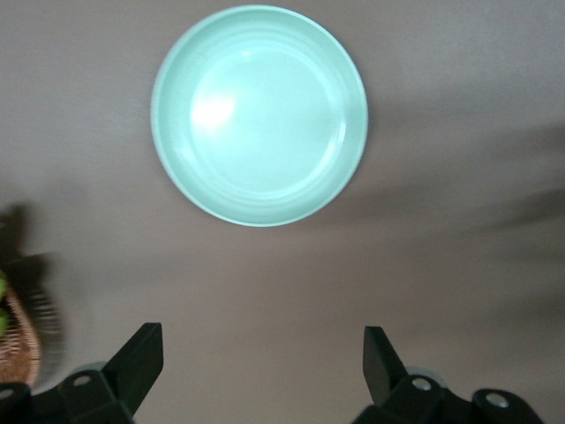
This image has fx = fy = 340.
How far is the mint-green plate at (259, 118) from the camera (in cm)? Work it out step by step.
Physical size ~ 20.0 cm
Edge pixels: (151, 115), (367, 115)
Size in pixels = 367 - 151 = 216 px
Distance = focal length * physical size / size in pixels = 340 * 20.0 / 216 = 31.5 cm
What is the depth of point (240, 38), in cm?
31.3
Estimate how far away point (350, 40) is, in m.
0.322
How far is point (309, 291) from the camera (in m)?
0.397
